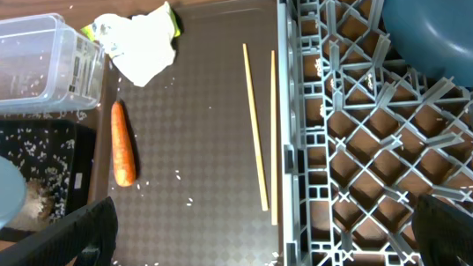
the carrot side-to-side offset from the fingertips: 21.6 centimetres left.
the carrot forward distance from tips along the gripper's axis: 28.4 centimetres.
